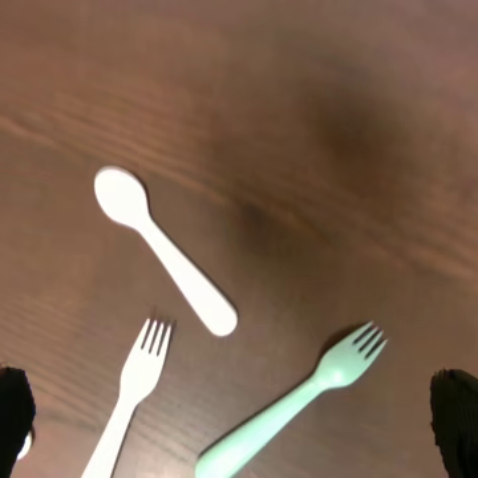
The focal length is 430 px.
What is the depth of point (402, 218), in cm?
32.5
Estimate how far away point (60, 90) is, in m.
0.36
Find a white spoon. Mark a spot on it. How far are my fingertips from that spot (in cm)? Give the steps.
Where the fingertips would meet: at (221, 392), depth ≈ 9.5 cm
White spoon: at (163, 250), depth ≈ 32.3 cm
Ahead = object depth - fingertip depth = 32.3 - 9.5 = 22.8 cm
Right of the fingertips ≈ -4.5 cm
Down from the fingertips ≈ -2.6 cm
Total distance = √(ahead² + right² + down²) = √(22.8² + (-4.5)² + (-2.6)²) = 23.4 cm
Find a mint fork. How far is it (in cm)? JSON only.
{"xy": [296, 401], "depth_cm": 29.2}
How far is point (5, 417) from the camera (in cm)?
8.7
